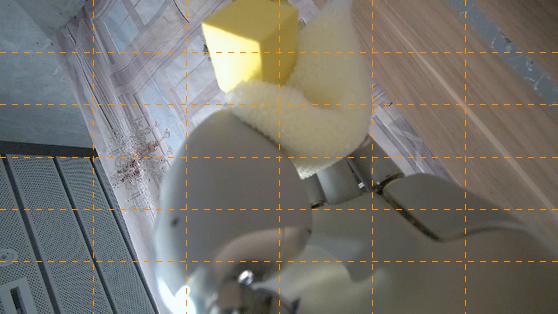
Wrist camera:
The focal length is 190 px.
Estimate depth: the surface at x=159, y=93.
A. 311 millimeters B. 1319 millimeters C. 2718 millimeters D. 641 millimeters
D
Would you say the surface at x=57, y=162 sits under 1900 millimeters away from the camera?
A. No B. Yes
B
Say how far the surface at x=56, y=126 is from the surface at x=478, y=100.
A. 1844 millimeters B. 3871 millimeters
A
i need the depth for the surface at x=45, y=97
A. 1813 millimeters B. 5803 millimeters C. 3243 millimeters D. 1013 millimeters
D
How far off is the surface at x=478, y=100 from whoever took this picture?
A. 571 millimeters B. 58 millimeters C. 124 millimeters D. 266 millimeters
D
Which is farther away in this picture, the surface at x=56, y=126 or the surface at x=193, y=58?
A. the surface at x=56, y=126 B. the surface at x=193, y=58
A
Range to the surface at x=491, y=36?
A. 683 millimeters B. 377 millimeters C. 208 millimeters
C
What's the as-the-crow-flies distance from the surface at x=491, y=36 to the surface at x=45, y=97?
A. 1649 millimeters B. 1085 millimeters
A
